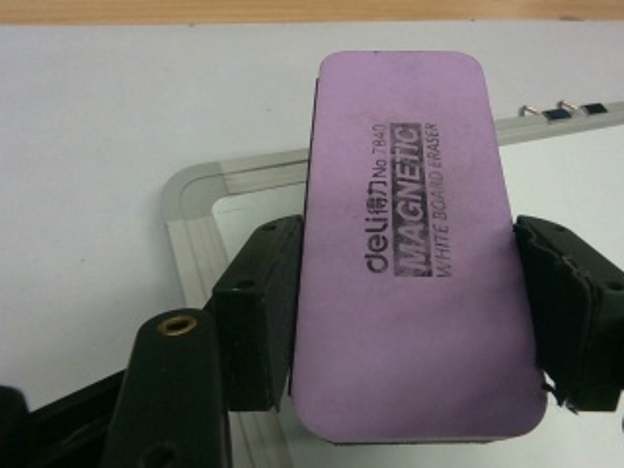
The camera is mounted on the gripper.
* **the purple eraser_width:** 4.4 centimeters
